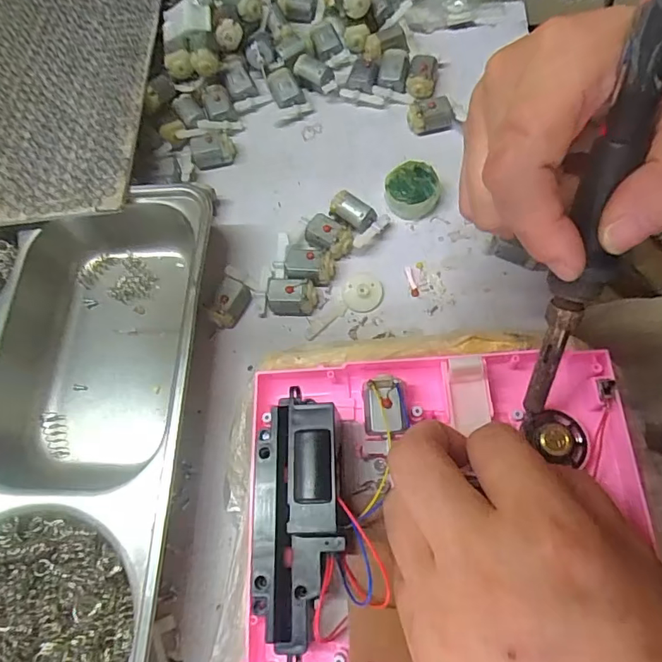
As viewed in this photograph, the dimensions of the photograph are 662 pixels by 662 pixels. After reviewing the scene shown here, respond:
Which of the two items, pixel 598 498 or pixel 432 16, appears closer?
pixel 598 498

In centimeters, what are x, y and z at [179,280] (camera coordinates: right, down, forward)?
(-9.2, -3.1, 30.1)

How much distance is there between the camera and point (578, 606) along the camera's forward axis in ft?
0.44

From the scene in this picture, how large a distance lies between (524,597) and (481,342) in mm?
118

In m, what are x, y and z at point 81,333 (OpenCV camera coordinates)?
(-0.148, 0.001, 0.295)

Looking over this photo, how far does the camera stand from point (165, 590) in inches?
9.52

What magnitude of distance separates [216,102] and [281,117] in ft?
0.15

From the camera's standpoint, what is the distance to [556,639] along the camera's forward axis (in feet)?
0.45

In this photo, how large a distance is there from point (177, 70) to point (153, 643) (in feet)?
1.13

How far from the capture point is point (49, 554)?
221 mm

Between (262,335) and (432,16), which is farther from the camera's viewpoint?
(432,16)

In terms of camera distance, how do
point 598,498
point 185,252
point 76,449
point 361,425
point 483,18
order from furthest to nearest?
point 483,18 → point 185,252 → point 76,449 → point 361,425 → point 598,498

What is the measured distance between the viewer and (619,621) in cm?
13.4

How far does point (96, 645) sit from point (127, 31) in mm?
361

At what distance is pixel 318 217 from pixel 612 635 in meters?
0.24

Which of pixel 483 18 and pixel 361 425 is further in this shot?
pixel 483 18

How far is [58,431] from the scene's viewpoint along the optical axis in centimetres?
27.0

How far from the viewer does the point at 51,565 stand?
0.717 ft

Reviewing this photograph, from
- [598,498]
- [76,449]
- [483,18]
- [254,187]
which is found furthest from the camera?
[483,18]

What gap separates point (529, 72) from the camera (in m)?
0.16

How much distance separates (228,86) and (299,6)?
0.09 meters

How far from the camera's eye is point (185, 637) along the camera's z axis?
0.24 m

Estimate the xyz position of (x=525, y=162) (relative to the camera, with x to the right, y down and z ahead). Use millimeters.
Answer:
(59, -51, 150)
